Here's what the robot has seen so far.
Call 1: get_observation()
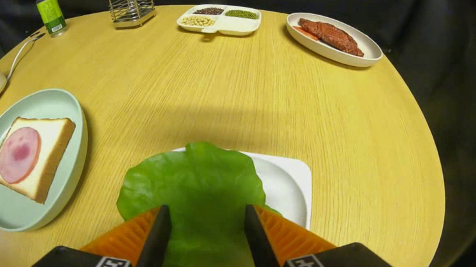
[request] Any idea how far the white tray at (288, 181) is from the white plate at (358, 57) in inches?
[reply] 10.3
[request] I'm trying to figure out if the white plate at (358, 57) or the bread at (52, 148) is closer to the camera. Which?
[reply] bread
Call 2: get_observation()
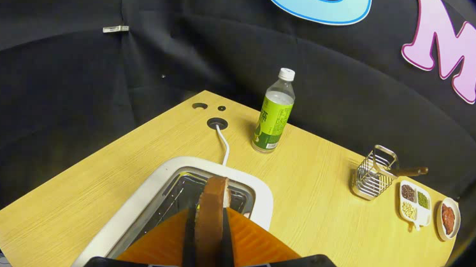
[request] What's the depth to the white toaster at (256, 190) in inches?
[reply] 7.4
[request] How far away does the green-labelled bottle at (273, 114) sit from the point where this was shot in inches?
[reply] 16.8
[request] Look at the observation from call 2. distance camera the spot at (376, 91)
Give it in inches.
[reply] 18.8
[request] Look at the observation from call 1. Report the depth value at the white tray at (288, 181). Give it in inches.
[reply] 6.9
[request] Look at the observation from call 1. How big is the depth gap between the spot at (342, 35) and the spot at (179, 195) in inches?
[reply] 7.3
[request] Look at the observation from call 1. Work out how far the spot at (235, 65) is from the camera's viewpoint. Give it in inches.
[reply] 11.2
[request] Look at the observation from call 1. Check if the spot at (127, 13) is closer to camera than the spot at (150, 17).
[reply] Yes.
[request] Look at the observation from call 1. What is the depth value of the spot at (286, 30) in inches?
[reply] 14.9
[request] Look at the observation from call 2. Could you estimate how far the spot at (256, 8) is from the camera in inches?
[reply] 19.2
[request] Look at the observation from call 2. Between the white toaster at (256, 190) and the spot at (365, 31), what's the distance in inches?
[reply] 20.6
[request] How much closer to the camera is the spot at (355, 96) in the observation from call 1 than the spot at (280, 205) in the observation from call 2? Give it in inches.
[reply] 3.8
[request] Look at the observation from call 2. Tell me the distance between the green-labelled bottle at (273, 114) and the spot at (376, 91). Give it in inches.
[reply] 13.0
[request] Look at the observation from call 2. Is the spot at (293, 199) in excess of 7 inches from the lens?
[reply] Yes.
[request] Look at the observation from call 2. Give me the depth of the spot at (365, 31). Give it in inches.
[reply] 15.7
